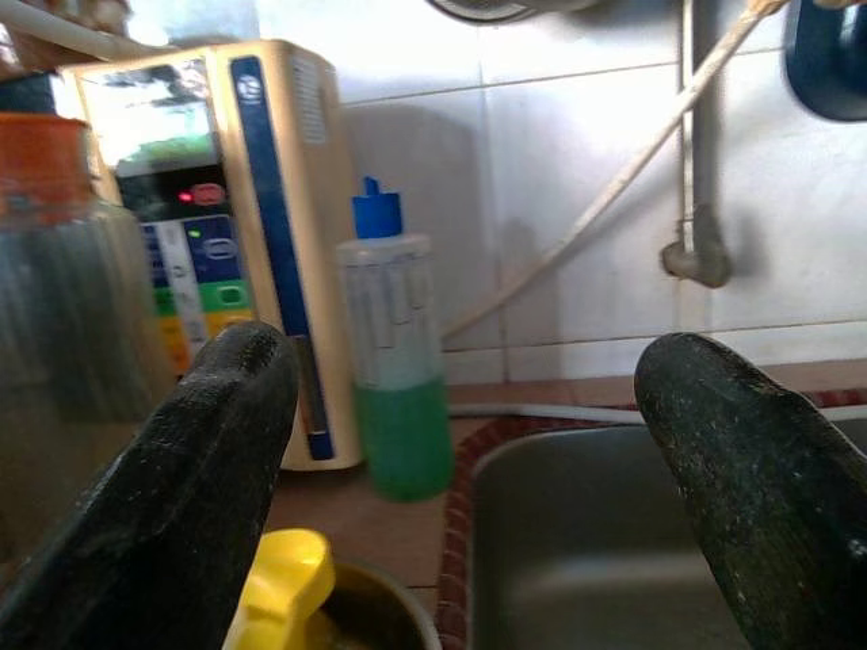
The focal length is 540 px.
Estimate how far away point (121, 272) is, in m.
0.265
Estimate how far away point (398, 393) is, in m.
0.331
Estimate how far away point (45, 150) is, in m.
0.236
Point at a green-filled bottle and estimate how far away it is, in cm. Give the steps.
Pixel: (384, 264)
Opposite edges: (376, 182), (411, 500)
Apparent size = √((411 - 376)² + (500 - 182)²) = 320 px
Real size ≈ 20.2 cm
Depth = focal length · real size / apparent size = 540 · 20.2 / 320 = 34.1 cm
